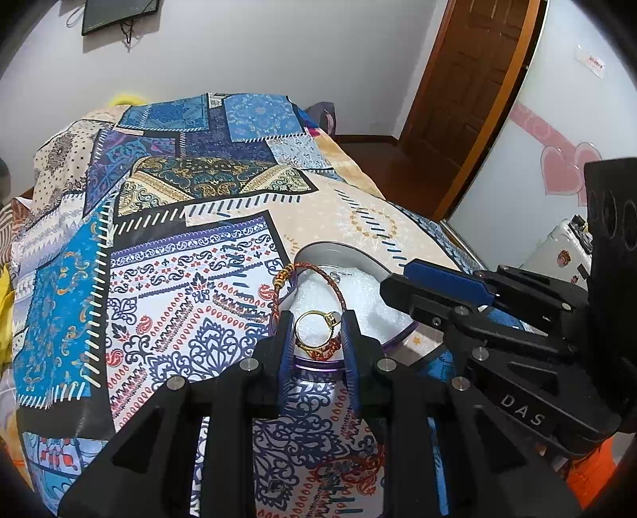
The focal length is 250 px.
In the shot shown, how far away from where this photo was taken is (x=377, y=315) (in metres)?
0.162

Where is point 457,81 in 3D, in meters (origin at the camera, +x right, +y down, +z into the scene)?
(1.018, -1.291, 1.241)

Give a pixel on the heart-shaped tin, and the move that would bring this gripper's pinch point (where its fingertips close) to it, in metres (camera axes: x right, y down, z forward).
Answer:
(392, 339), offset (0.045, 0.015, 0.007)

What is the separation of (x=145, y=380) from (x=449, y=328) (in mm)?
188

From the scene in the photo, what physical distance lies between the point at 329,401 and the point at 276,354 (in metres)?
0.083

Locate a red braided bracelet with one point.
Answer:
(319,275)

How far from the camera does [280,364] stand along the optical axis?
0.268ft

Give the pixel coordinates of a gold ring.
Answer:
(317, 328)

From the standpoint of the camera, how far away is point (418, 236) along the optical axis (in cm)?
25.9

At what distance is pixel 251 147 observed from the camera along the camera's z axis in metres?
0.516

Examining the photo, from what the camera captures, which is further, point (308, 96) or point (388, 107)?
point (388, 107)

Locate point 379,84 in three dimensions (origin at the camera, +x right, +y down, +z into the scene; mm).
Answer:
(455, -1304, 1485)

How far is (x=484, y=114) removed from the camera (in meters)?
1.186

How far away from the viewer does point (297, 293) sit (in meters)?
0.177

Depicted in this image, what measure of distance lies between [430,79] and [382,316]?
2097 millimetres

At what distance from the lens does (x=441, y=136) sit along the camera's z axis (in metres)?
1.571

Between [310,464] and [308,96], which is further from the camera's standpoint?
[308,96]

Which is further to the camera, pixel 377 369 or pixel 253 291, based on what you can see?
pixel 253 291

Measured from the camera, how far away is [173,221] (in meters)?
0.209

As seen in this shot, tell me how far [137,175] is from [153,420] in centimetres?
28.3
